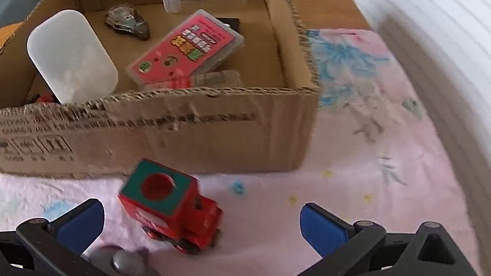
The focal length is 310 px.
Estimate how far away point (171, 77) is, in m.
0.236
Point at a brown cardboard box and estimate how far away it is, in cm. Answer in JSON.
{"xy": [255, 126], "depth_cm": 16.6}
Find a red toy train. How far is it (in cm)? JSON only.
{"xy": [162, 196], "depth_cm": 15.7}
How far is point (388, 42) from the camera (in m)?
0.416
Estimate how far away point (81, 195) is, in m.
0.212
